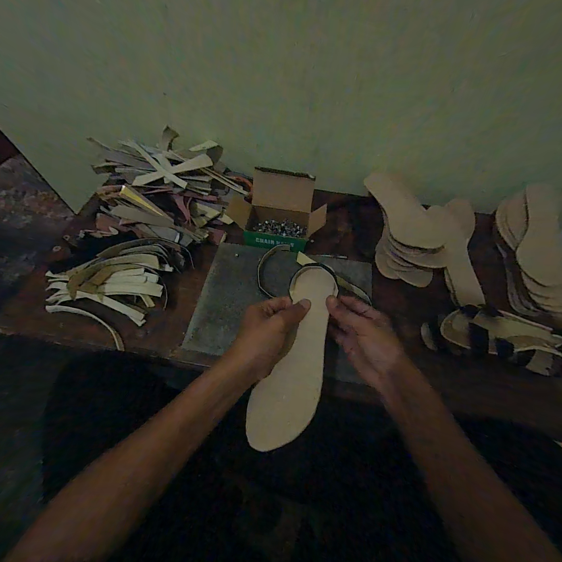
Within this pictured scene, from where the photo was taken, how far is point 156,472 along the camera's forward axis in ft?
0.855

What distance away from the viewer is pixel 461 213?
1.804 ft

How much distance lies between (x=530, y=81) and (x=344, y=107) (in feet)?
1.049

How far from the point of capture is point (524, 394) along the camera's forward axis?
0.364 meters

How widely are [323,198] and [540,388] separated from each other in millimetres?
486

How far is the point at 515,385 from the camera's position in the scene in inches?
14.31

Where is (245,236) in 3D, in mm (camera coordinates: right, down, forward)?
(-69, -87, 499)

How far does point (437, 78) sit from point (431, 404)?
58.9 centimetres

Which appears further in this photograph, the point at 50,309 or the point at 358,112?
the point at 358,112

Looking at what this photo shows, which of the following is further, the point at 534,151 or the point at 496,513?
the point at 534,151

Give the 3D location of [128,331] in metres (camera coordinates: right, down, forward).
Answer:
(-0.251, 0.084, 0.425)

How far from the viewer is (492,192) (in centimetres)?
52.9

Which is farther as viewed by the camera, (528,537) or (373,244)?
(373,244)

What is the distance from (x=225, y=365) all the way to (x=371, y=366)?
7.07 inches

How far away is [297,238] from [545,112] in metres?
0.488

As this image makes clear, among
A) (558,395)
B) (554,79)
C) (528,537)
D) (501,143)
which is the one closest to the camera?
(528,537)

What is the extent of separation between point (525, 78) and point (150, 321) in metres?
0.789

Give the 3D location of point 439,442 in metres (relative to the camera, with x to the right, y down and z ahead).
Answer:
(0.177, 0.179, 0.287)

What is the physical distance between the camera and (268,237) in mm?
505

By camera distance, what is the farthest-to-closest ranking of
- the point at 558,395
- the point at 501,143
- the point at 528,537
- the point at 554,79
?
the point at 501,143
the point at 554,79
the point at 558,395
the point at 528,537

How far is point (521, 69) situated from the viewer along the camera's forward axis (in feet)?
1.510

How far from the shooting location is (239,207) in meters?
0.548

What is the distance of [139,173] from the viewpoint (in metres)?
0.546
